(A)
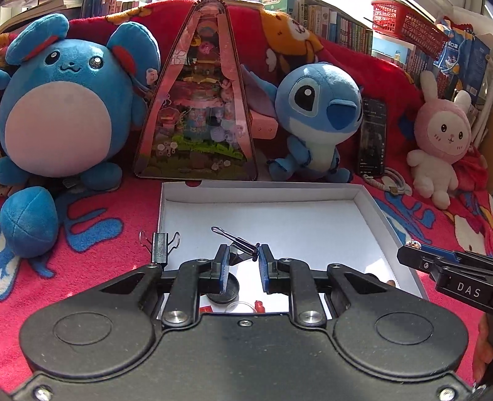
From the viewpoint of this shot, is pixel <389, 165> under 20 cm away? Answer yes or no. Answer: no
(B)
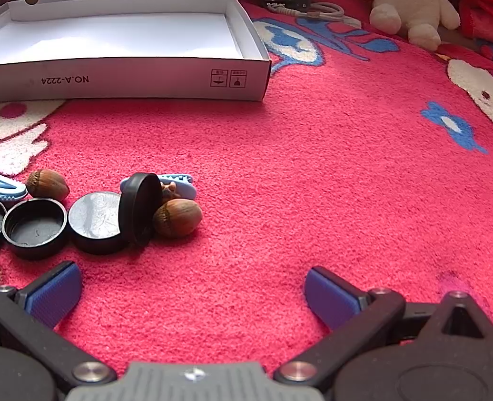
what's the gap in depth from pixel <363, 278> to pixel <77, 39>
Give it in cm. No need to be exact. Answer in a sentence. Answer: The range offset of pixel <77, 39> beyond pixel <363, 278> is 15 cm.
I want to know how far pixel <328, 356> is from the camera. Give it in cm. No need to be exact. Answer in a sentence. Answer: Looking through the camera, pixel <328, 356> is about 6 cm away.
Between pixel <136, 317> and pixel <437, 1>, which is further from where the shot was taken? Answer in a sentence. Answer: Depth comparison of pixel <437, 1> and pixel <136, 317>: the farther is pixel <437, 1>.
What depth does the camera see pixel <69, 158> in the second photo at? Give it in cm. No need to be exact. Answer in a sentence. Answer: The depth of pixel <69, 158> in the second photo is 20 cm.
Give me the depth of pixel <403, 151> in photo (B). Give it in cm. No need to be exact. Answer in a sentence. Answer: The estimated depth of pixel <403, 151> in photo (B) from the camera is 25 cm.
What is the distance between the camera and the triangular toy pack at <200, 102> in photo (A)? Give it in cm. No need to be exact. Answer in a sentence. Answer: Along the camera's viewing axis, the triangular toy pack at <200, 102> in photo (A) is 27 cm out.
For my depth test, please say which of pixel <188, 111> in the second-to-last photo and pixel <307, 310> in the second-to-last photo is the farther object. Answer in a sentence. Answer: Of pixel <188, 111> in the second-to-last photo and pixel <307, 310> in the second-to-last photo, the more distant from the viewpoint is pixel <188, 111> in the second-to-last photo.
